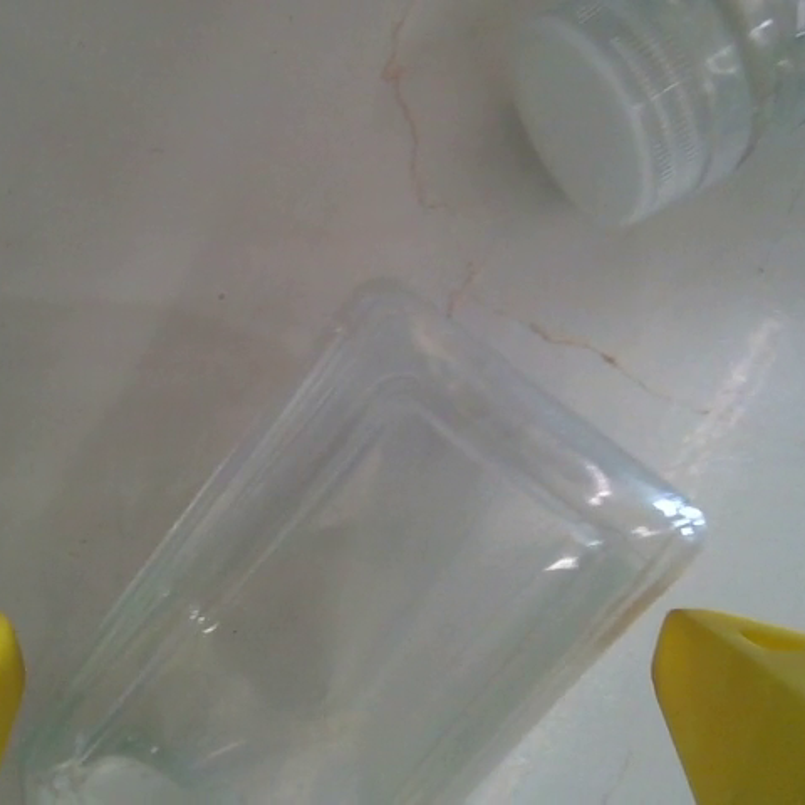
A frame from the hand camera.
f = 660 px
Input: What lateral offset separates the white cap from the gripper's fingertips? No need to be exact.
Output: 2 inches to the right.
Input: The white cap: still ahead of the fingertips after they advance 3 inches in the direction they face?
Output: No.
